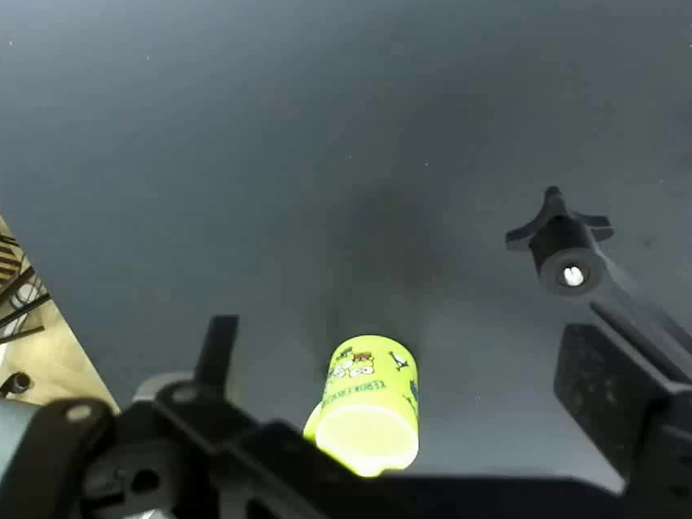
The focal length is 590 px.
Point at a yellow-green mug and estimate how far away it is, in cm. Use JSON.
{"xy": [361, 425], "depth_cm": 49.8}
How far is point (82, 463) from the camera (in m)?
0.10
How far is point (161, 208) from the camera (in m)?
0.55
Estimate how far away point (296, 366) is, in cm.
61.6
